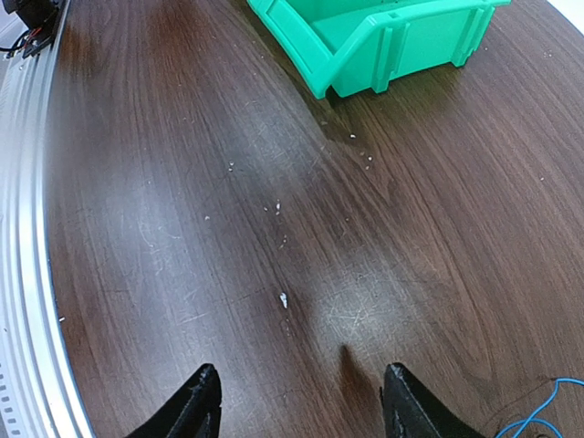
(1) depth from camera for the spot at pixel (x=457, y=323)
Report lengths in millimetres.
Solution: It's roughly 171 mm from the lens.
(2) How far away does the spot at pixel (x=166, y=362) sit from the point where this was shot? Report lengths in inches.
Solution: Roughly 7.0 in from the viewpoint.
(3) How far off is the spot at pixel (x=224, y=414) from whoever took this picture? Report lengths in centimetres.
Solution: It's roughly 16.4 cm from the lens.
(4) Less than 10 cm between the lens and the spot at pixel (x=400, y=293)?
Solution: No.
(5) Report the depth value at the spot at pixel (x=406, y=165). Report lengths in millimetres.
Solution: Close to 208 mm.
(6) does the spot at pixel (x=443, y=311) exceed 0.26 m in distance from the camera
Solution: No.
